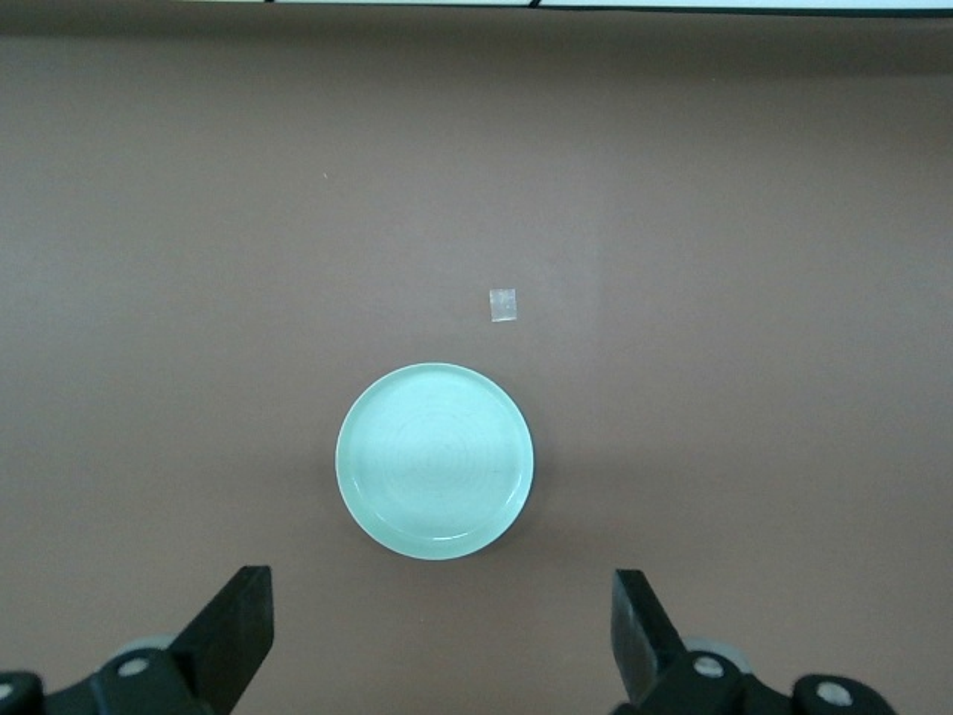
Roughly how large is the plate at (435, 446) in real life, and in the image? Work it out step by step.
True size ≈ 18.5 cm
Edge pixels: (335, 461), (532, 461)
Apparent size = 532 − 335 = 197 px
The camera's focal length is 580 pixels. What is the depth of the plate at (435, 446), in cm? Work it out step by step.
Depth = focal length × true size ÷ apparent size = 580 × 18.5 ÷ 197 = 54.5 cm
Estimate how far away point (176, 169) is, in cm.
55.0
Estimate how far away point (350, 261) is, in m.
0.55
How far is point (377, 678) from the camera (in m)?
0.56
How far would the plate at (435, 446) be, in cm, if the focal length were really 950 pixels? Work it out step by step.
Depth = focal length × true size ÷ apparent size = 950 × 18.5 ÷ 197 = 89.2 cm
